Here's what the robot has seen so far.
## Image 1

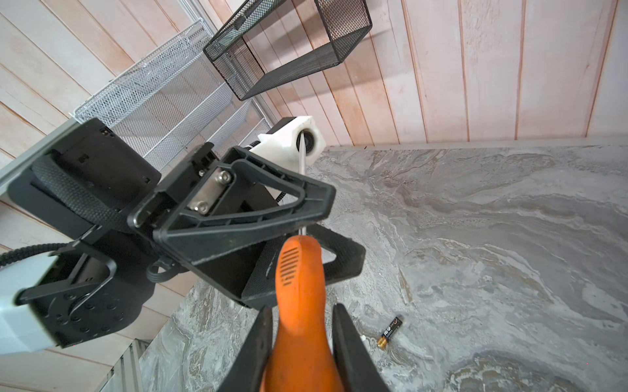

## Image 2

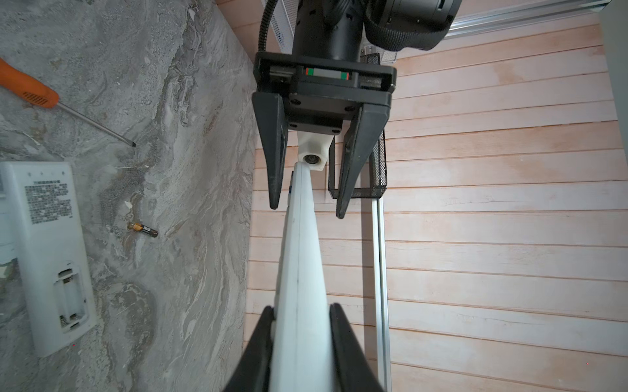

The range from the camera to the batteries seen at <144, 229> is 32.7 centimeters.
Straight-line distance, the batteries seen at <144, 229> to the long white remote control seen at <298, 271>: 33.1 centimeters.
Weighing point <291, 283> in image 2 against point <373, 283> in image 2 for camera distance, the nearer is point <291, 283> in image 2.
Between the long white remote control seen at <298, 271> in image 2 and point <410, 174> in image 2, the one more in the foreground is the long white remote control seen at <298, 271> in image 2.
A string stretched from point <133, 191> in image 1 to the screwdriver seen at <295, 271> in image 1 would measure 14.8 centimeters.
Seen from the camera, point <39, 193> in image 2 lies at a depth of 21.5 centimeters.
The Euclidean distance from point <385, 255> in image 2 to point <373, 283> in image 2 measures 7.9 centimeters.
